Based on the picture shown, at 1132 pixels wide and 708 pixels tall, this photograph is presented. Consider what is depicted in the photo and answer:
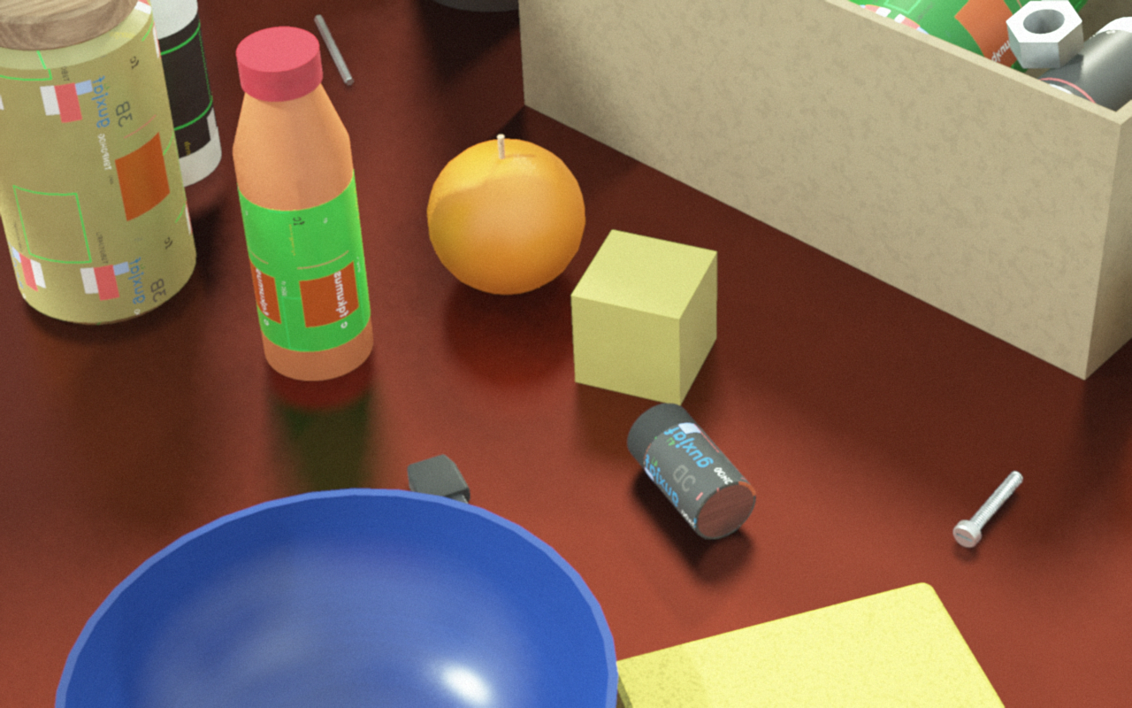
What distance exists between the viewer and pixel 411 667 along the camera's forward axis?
78.0cm

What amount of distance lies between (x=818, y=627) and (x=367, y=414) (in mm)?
220

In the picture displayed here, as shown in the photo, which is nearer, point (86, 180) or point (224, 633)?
point (224, 633)

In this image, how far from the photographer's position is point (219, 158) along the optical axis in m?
1.03

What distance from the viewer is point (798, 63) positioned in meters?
0.92

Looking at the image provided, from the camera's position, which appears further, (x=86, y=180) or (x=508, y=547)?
(x=86, y=180)

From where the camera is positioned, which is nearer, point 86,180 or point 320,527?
point 320,527

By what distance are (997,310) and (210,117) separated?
0.35 metres

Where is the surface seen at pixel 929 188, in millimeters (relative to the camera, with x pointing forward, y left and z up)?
(900, -143, 65)

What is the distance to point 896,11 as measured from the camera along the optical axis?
3.045 feet

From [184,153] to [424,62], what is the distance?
13.7cm

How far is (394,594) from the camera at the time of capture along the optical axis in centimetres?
78.4

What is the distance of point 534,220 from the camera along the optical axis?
0.91 metres

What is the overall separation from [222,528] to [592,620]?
13.1cm

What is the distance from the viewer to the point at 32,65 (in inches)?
33.74

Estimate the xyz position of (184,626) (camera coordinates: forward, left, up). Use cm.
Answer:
(76.6, 12.7, -9.1)

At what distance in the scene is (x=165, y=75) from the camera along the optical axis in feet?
3.21

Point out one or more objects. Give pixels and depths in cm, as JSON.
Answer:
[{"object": "cube", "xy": [645, 317], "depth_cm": 86.9}]
